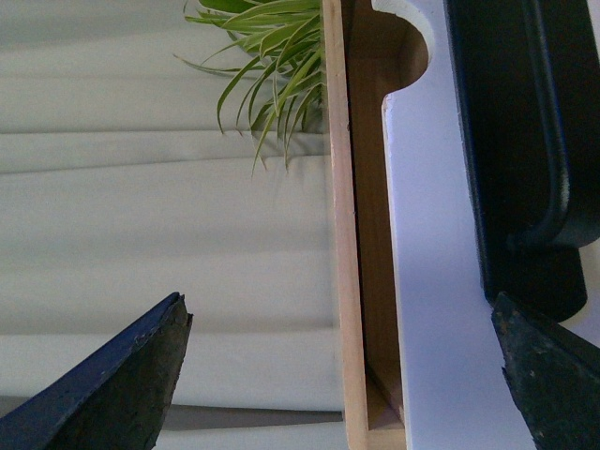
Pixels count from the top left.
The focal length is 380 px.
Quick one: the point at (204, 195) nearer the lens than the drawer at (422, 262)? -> no
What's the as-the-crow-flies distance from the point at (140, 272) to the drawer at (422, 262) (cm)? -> approximately 45.7 cm
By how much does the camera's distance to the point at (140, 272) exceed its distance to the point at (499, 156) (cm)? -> approximately 38.5 cm
